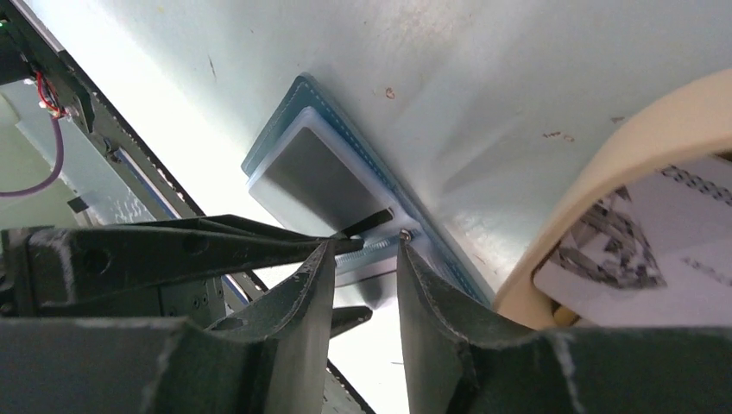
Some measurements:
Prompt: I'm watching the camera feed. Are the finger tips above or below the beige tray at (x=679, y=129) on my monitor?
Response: below

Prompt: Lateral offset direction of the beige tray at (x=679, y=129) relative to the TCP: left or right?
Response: right

